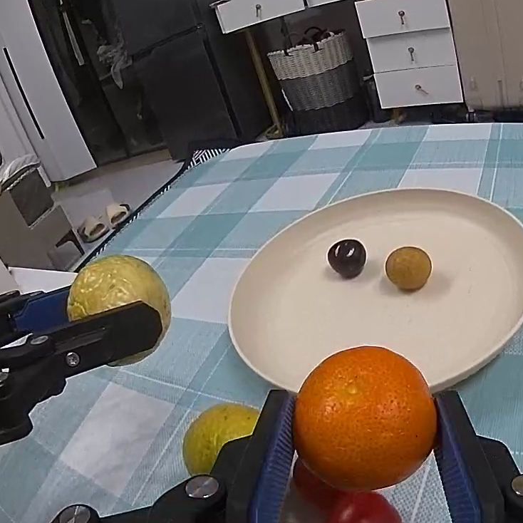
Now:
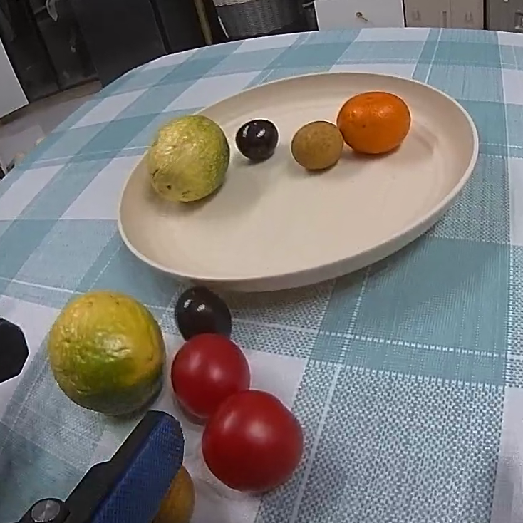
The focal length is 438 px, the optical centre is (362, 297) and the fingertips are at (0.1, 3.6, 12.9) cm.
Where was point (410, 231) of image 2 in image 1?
[490, 355]
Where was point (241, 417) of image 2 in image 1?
[359, 510]
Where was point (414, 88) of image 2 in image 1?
[485, 208]
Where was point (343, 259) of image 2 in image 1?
[435, 381]
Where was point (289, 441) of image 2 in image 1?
out of view
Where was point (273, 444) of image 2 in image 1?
out of view
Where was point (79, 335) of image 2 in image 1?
[211, 436]
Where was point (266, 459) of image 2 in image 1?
out of view
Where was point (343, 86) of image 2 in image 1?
[419, 202]
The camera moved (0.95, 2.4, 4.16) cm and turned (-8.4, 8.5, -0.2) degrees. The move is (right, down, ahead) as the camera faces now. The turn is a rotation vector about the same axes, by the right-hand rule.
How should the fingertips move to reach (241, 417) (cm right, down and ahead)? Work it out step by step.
Match in image 1: (359, 510)
Lens distortion: too large to triangulate
Depth ≈ 11.9 cm
Right of the camera ≈ -3.5 cm
Down from the camera ≈ 3.4 cm
Offset = (right, down, depth) − fingertips = (-3.5, 3.4, 11.9) − (0.1, 3.6, 12.9) = (-3.6, -0.2, -1.0) cm
Would closing now pinch that exact spot? maybe
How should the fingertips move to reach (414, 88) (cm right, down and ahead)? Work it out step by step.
Match in image 1: (485, 208)
Lens distortion: too large to triangulate
Depth ≈ 24.9 cm
Right of the camera ≈ 3.2 cm
Down from the camera ≈ -13.0 cm
Offset = (right, down, depth) − fingertips = (3.2, -13.0, 24.9) − (0.1, 3.6, 12.9) = (3.1, -16.6, 12.0) cm
Would closing now pinch that exact spot? no
